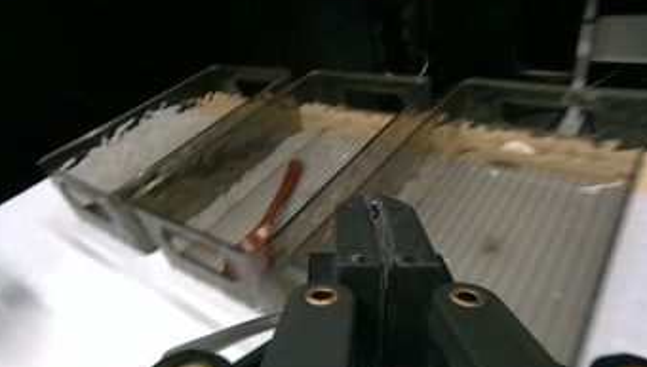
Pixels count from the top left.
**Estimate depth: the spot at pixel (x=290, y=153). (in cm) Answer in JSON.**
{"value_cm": 49.6}

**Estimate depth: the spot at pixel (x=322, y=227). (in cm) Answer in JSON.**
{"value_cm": 28.3}

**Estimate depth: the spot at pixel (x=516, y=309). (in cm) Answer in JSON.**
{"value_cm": 27.0}

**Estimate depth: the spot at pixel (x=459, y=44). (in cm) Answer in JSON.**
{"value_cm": 157.9}

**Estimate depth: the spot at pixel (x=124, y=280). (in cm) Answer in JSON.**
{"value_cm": 38.2}

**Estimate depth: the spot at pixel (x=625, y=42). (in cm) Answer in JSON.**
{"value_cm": 131.7}

